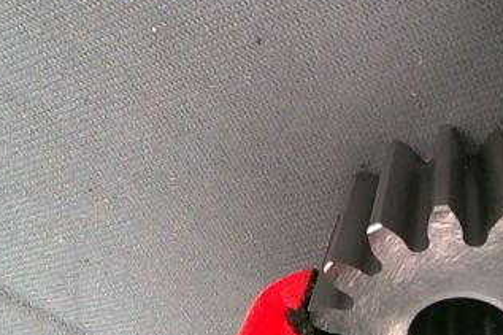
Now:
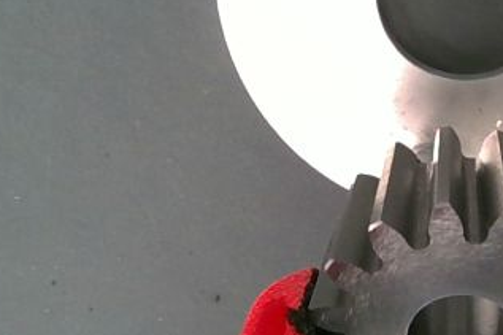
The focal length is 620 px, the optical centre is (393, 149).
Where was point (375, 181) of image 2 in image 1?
on the gripper
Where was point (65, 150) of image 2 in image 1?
out of view
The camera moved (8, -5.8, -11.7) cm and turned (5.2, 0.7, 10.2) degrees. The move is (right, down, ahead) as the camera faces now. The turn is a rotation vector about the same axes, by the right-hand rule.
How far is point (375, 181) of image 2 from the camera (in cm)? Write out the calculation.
Same point in image 1: it moves with the camera, so can't triangulate
Estimated depth ~ 9.5 cm
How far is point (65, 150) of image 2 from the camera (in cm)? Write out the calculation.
Same point in image 1: out of view, so can't triangulate
Estimated depth ~ 18.9 cm
